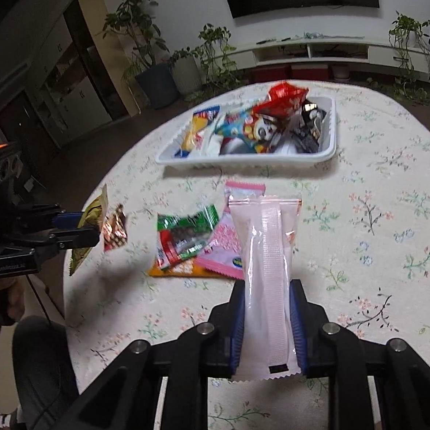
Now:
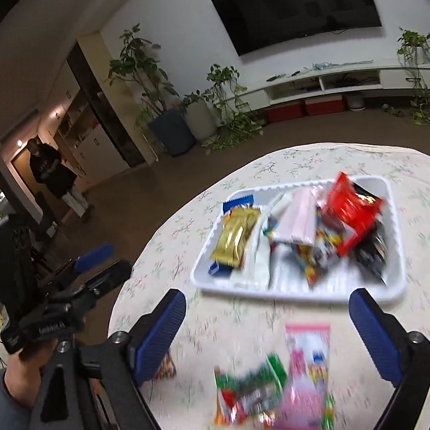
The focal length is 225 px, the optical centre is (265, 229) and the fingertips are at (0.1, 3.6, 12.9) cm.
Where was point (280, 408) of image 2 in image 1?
[207, 243]
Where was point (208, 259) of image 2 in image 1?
[173, 148]
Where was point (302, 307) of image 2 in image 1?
[244, 176]
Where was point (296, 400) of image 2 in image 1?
[223, 235]
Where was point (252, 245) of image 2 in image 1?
[209, 130]
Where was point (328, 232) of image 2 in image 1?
[271, 118]
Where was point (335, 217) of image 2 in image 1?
[277, 106]
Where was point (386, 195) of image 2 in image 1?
[330, 106]
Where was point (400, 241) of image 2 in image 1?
[333, 128]
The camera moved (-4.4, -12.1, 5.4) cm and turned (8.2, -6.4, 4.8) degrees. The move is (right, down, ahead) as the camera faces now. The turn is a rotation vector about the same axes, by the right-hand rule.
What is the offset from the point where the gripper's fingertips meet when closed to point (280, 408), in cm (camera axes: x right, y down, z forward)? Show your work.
Match in image 1: (207, 243)
Lens distortion: too large to triangulate
Depth: about 16.2 cm
Right of the camera: about 1.4 cm
Down from the camera: about 16.9 cm
Offset = (right, down, depth) - fingertips = (1.4, 16.9, 16.2) - (0.1, 3.6, 12.9) = (1.3, 13.3, 3.3) cm
If I closed now, would that point be between the fingertips? no
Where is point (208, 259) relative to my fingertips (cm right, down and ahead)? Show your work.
Match in image 1: (173, 148)
Lens distortion: too large to triangulate
Depth: about 33.1 cm
Right of the camera: about -8.7 cm
Down from the camera: about 4.5 cm
Offset = (right, down, depth) - fingertips = (-8.7, 4.5, 33.1) - (0.1, 3.6, 12.9) = (-8.8, 0.9, 20.2) cm
If I closed now, would that point be between the fingertips? no
